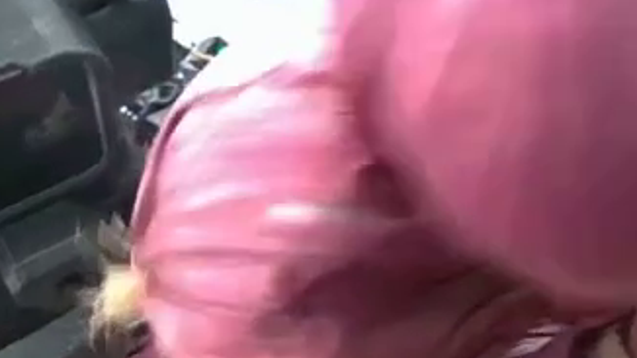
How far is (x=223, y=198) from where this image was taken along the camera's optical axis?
7.5 centimetres

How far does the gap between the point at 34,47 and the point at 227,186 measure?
6.0 centimetres

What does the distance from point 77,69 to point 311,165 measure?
0.068 meters

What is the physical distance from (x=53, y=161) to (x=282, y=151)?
0.081 metres

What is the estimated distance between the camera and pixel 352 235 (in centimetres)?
6.9

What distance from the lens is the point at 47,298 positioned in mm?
135

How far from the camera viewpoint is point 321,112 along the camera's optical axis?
2.84 inches

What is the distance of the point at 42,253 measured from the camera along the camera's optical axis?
13.5cm

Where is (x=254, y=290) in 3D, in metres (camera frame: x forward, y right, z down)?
(0.072, -0.007, 0.013)

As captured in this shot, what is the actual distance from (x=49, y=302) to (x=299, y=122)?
9.2 centimetres

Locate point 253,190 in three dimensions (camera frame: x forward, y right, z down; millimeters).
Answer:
(73, -8, 1)

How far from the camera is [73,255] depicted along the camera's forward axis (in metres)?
0.136

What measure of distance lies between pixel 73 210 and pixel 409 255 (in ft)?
0.322

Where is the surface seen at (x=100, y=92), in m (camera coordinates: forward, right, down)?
(0.126, -0.044, -0.017)

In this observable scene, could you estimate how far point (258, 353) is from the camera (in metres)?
0.073

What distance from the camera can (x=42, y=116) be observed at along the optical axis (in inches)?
4.79

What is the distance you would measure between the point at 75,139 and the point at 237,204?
7.3cm

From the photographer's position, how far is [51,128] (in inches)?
4.96
